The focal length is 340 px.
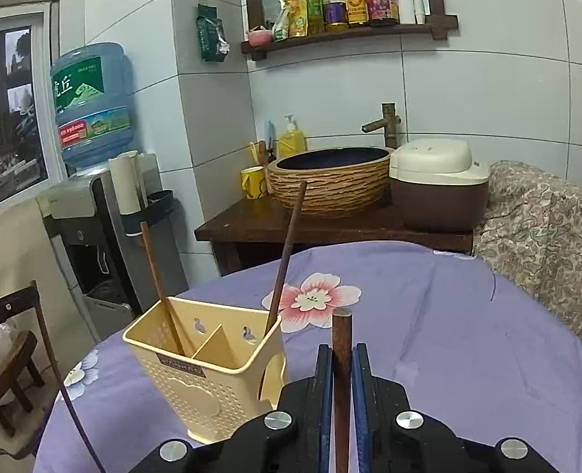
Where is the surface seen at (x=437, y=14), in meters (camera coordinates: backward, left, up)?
(-0.854, -0.437, 0.740)

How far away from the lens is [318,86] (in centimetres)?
115.3

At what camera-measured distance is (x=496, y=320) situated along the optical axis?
0.404 m

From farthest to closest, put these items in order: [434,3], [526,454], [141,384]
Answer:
[434,3] > [141,384] > [526,454]

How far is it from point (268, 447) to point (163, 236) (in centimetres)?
114.9

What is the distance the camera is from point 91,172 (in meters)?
0.895

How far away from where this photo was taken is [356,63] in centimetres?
106.5

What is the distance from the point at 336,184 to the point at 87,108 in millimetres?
776

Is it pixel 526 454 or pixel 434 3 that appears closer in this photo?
pixel 526 454

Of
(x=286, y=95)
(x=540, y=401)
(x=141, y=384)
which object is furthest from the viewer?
(x=286, y=95)

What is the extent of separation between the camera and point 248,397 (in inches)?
9.11

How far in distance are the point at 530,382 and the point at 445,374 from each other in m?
0.109

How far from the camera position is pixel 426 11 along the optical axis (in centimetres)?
87.7

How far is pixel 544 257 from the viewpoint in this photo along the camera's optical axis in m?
0.594

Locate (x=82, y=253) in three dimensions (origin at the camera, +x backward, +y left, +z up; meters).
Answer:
(-1.031, 0.736, -0.042)

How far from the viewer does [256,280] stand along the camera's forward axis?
64.1 cm

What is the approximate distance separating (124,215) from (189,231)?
26.8 cm

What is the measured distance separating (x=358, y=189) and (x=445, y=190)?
242mm

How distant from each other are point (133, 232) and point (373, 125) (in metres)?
0.795

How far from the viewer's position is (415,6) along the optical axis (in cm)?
84.3

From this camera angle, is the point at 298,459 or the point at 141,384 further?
the point at 141,384

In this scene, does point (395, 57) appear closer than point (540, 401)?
No

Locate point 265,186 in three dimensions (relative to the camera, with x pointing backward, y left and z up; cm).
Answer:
(-123.7, 9.4, 18.3)
